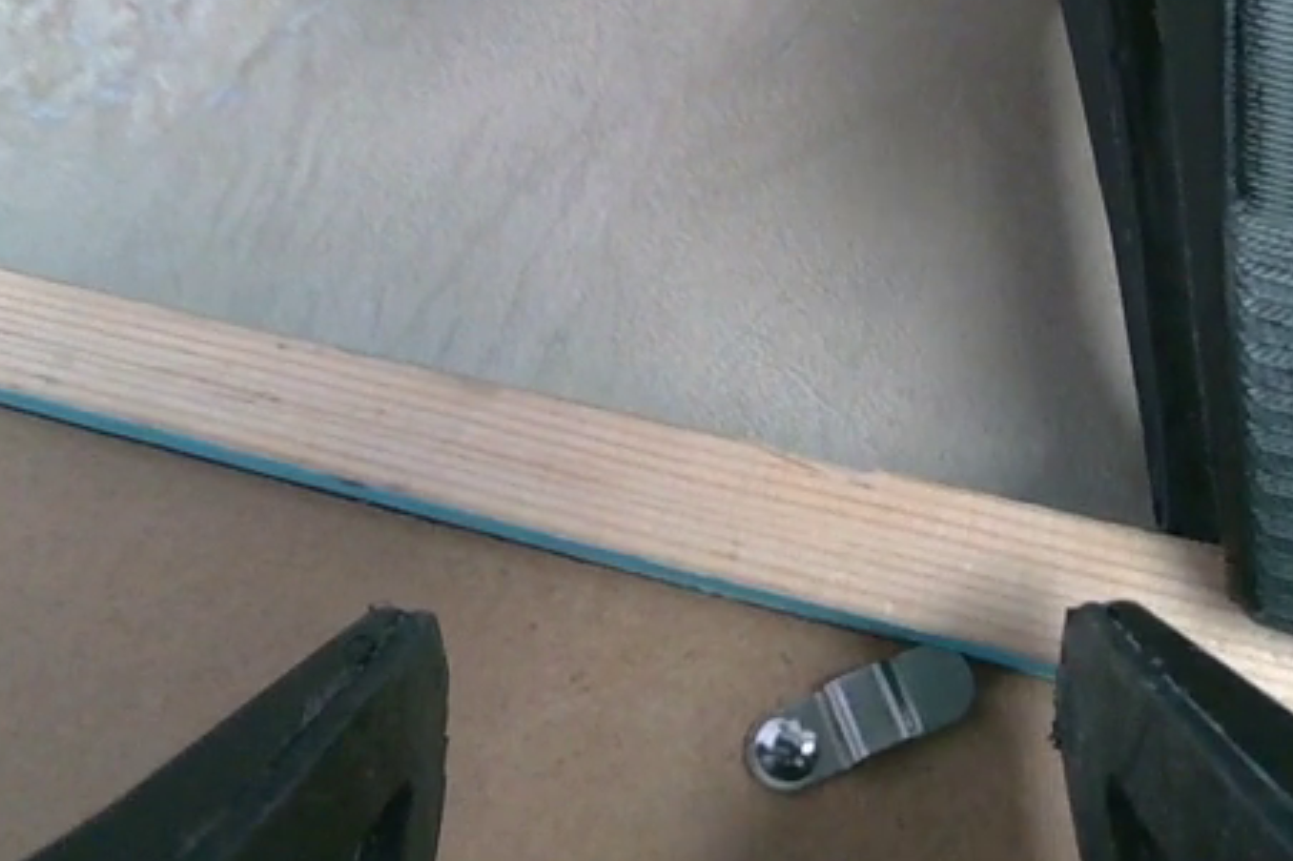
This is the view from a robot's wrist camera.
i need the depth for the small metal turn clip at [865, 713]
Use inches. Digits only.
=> 4.4
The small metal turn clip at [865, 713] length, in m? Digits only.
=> 0.025
